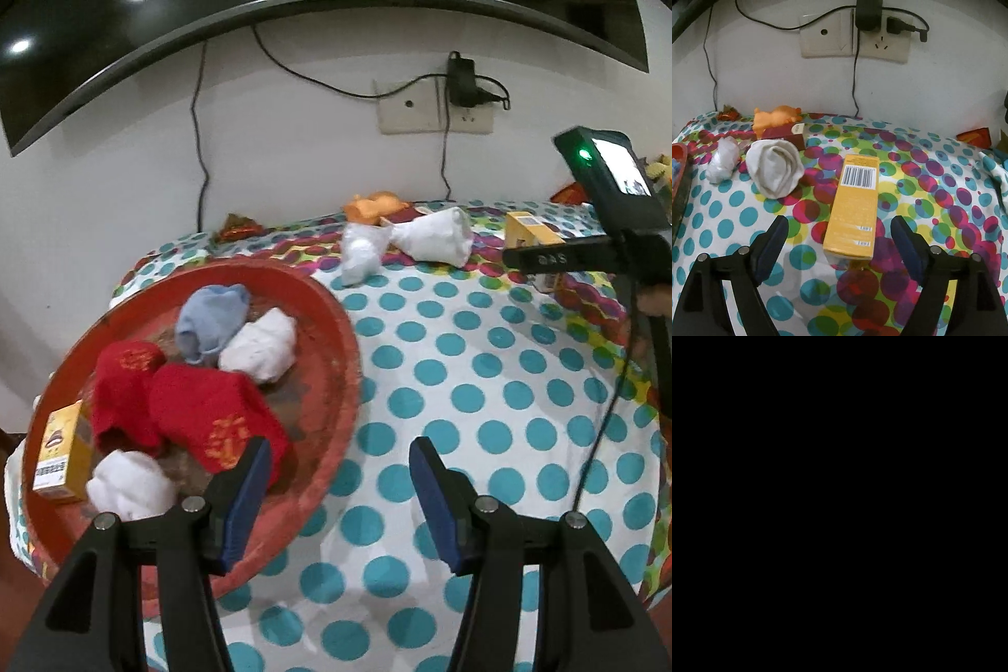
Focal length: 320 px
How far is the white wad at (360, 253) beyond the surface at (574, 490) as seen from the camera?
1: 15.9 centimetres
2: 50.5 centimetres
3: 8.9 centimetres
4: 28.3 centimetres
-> 1
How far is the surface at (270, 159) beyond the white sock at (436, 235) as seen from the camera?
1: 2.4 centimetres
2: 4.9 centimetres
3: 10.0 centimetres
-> 3
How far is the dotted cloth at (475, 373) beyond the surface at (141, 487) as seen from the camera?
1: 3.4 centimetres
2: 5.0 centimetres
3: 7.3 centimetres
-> 3
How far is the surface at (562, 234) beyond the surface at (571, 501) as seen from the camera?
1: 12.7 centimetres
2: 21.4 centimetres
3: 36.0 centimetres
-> 2
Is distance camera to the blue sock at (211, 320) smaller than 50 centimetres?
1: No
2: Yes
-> 2
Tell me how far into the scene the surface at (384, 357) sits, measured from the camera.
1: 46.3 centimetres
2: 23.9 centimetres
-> 2
